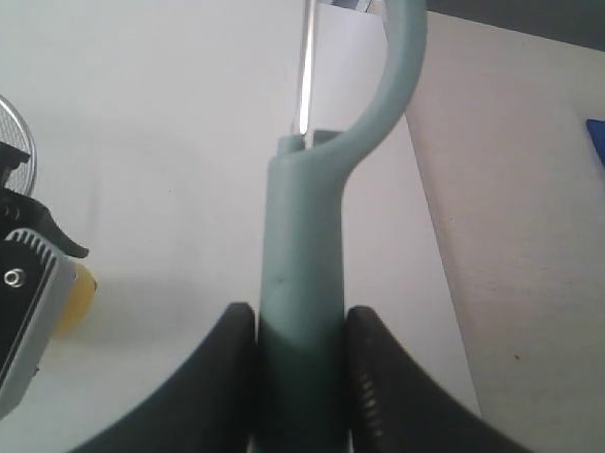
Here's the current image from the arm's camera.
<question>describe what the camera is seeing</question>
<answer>A pale green handled utensil sits between dark gripper fingers over a white surface, with a black and grey object and something yellow at the left edge.</answer>
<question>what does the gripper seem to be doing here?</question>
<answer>It seems to be holding or picking up a pale green utensil by its handle.</answer>
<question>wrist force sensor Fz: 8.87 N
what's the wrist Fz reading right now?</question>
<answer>The wrist Fz reading is 8.87 N.</answer>
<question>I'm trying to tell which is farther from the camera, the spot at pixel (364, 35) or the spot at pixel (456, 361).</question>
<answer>spot at pixel (364, 35)</answer>
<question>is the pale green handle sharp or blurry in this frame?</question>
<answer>Fairly sharp, slight softness</answer>
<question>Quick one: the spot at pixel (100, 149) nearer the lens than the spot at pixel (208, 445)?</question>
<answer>No.</answer>
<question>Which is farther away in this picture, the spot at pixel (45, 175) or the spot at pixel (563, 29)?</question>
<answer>spot at pixel (563, 29)</answer>
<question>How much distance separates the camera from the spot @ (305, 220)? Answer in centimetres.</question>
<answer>10</answer>
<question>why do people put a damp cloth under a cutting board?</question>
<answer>It keeps the board from sliding around while they chop.</answer>
